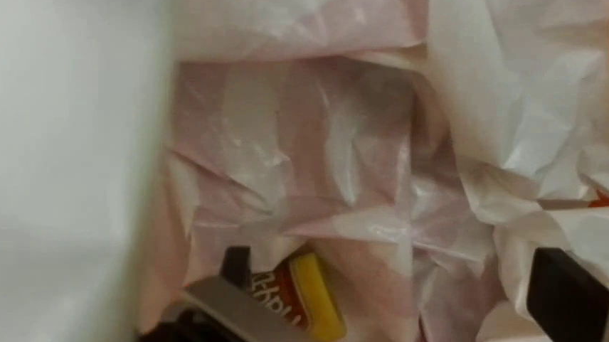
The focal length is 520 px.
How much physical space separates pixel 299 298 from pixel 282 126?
6.8 centimetres

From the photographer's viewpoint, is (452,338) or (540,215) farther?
(452,338)

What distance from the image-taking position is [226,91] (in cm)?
19.0

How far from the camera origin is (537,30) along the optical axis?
0.506ft

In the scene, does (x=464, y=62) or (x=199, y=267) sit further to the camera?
(x=199, y=267)

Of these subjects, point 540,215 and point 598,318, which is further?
point 540,215

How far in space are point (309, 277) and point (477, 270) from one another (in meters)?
0.07

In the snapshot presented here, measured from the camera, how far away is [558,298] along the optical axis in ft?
0.43

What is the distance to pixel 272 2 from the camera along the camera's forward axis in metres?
0.15

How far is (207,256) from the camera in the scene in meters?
0.22

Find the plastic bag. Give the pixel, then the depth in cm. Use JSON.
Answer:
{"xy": [305, 132], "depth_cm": 19.6}

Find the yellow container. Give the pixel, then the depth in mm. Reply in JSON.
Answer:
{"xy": [321, 298], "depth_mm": 204}

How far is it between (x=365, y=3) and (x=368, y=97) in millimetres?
49

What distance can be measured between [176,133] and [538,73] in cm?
12.5

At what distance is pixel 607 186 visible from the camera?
18.7 centimetres

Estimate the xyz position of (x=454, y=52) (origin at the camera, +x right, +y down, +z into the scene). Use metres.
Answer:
(0.042, -0.033, 0.148)

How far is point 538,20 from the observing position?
0.498ft

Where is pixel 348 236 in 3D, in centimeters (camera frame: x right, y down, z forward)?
(1.6, 2.5, 19.7)

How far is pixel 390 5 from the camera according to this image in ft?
0.47
